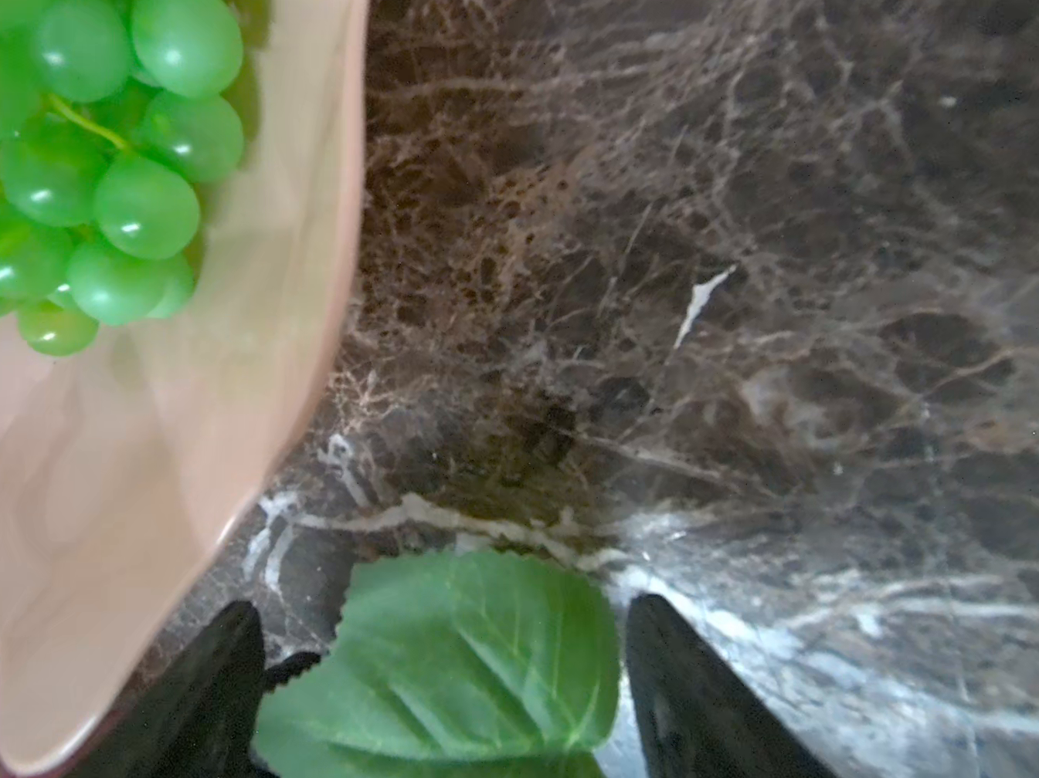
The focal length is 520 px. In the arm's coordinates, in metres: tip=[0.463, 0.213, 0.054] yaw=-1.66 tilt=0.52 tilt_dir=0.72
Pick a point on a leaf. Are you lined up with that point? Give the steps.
Leaf: pixel (460, 695)
Where the gripper would land: (451, 609)
Error right in the image ≈ 0.002 m
Error up in the image ≈ -0.015 m
Image right, in the arm's axes = (cos(yaw), sin(yaw)) = (cos(-1.66), sin(-1.66)) = (-0.089, -0.996)
Image up, in the arm's axes = (-sin(yaw), cos(yaw)) = (0.996, -0.089)
Move = error right × image right + error up × image up = 0.002 × (-0.089, -0.996) + (-0.015) × (0.996, -0.089) = (-0.015, -0.001) m
New position = tip + move = (0.463, 0.213) + (-0.015, -0.001) = (0.448, 0.212) m
Length of the move = √((-0.015)² + (-0.001)²) = 0.015 m
Lined up (within 0.02 m)? 0.015 < 0.02, so yes
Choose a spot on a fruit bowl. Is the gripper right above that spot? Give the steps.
Fruit bowl: pixel (22, 496)
Where the gripper would land: (451, 609)
Error right in the image ≈ -0.129 m
Error up in the image ≈ 0.002 m
Image right, in the arm's axes = (cos(yaw), sin(yaw)) = (cos(-1.66), sin(-1.66)) = (-0.089, -0.996)
Image up, in the arm's axes = (-sin(yaw), cos(yaw)) = (0.996, -0.089)
Move = error right × image right + error up × image up = -0.129 × (-0.089, -0.996) + 0.002 × (0.996, -0.089) = (0.013, 0.128) m
New position = tip + move = (0.463, 0.213) + (0.013, 0.128) = (0.476, 0.341) m
Length of the move = √(0.013² + 0.128²) = 0.129 m
Lined up (within 0.02 m)? 0.129 ≥ 0.02, so no
